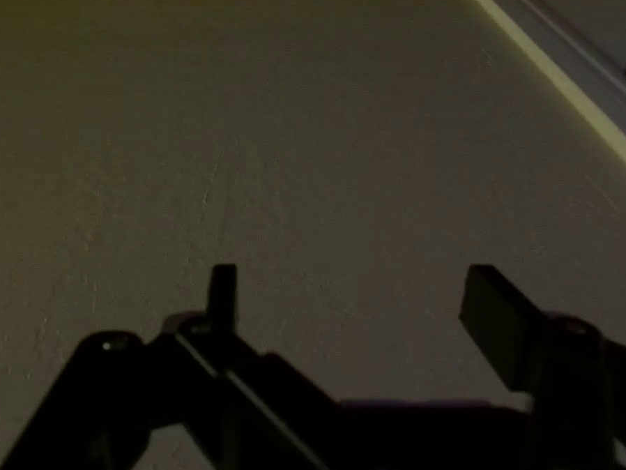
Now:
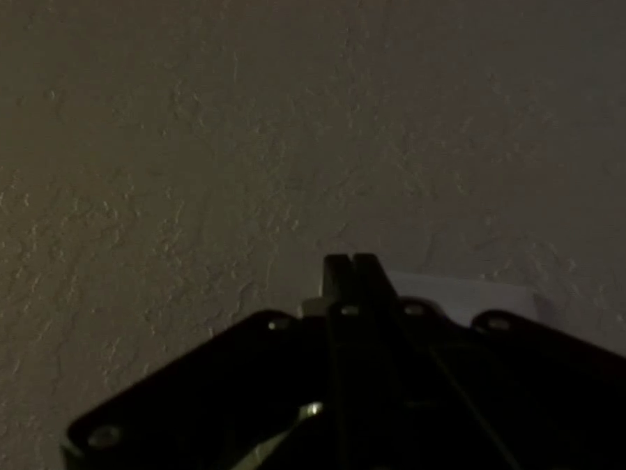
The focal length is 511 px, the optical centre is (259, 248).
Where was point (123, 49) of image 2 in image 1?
out of view
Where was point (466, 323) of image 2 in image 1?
on the gripper
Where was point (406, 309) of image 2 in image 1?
on the gripper
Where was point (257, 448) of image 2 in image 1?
on the gripper
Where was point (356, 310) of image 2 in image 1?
on the gripper
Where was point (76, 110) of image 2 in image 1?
out of view
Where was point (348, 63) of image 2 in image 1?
[189, 279]
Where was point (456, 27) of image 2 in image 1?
[278, 231]
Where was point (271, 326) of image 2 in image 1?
on the gripper
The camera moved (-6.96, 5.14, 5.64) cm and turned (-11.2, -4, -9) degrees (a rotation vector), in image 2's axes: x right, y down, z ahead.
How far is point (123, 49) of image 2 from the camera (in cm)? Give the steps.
In image 1: out of view, so can't triangulate
Depth by eye ~ 29.5 cm
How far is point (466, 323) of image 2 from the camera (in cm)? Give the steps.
In image 1: it moves with the camera, so can't triangulate
Depth by eye ~ 19.0 cm
